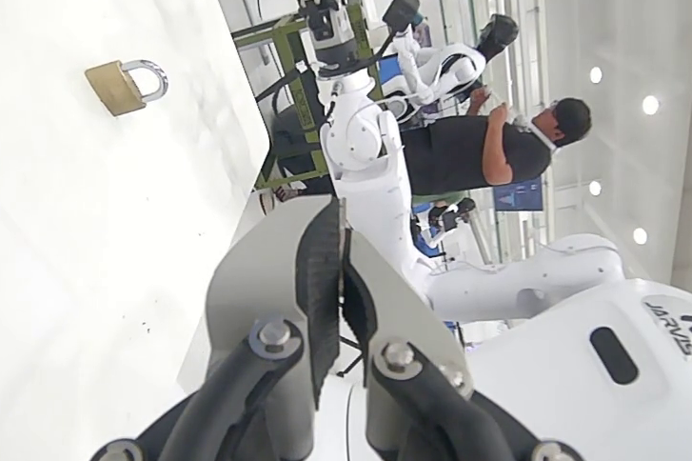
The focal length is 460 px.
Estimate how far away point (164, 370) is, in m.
0.41
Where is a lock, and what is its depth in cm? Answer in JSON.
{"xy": [112, 84], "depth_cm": 38.9}
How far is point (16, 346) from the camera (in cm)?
26.9
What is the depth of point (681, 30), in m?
3.84
